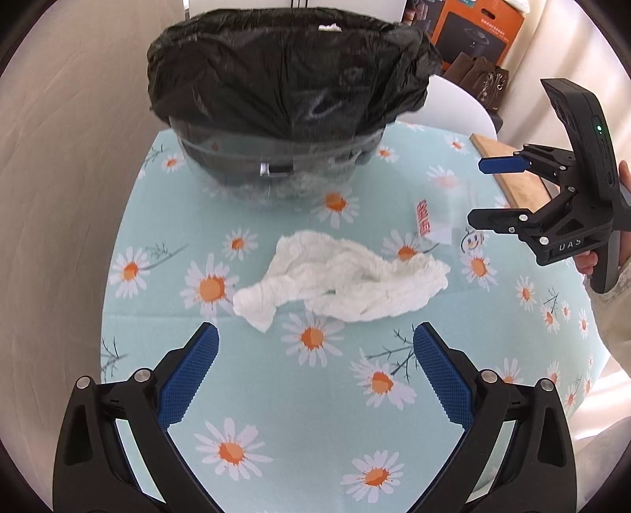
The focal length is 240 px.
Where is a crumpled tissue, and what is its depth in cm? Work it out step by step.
Pixel: (343, 276)
Opposite edges: (337, 239), (345, 322)
Apparent size = sqrt((345 - 337)^2 + (322 - 239)^2) = 83 px
Real size: about 7.3 cm
Depth = focal length * real size / apparent size = 240 * 7.3 / 83 = 21.1 cm
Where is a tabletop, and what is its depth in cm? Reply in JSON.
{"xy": [315, 414], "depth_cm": 17.5}
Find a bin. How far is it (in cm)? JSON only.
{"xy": [287, 91], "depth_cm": 11.6}
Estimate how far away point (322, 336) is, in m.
0.20
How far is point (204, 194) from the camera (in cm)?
26.0
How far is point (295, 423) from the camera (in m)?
0.17
